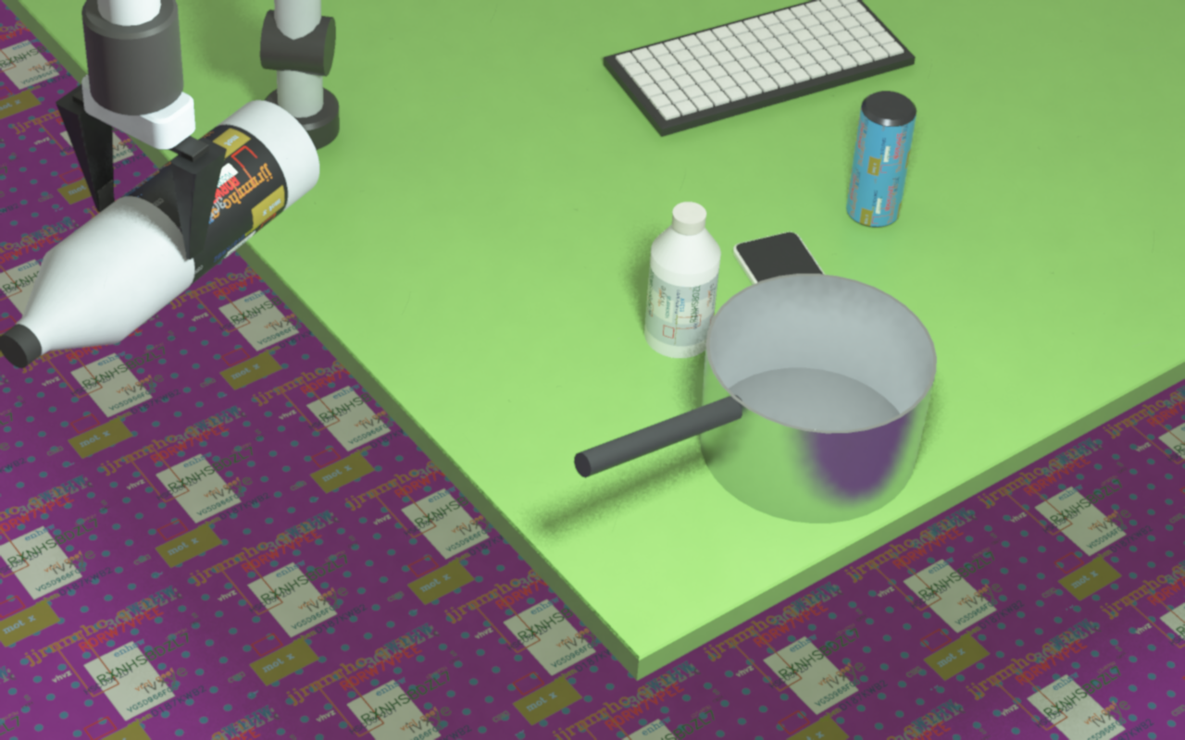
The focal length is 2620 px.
- Range to the surface at column 120, row 571? I need it in m.
- Around 3.35 metres
- does the camera sit more than 2 metres from the can at column 880, row 158
Yes or no?
- Yes
- How far into the scene is the pot at column 804, row 380, counting from the camera? I need it in m.
- Around 2.40 metres
- Say the depth of the bottle at column 682, row 284. I need it in m.
- Around 2.36 metres
- Find the distance between the surface at column 804, row 315 and the camera. I need it in m.
- Around 2.37 metres
- Tell me how far into the scene the surface at column 704, row 449 sits, measured from the camera. I need it in m.
- Around 2.32 metres
